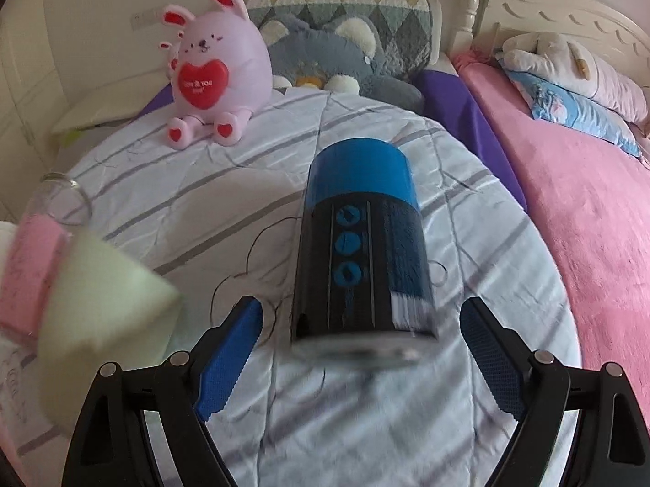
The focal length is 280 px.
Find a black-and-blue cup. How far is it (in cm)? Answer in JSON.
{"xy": [364, 249], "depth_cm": 11.0}
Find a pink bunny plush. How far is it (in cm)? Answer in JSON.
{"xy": [215, 64], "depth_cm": 19.7}
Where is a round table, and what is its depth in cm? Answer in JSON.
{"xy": [389, 425], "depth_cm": 11.5}
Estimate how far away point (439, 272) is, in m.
0.17
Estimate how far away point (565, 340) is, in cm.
14.6
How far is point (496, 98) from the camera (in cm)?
68.4
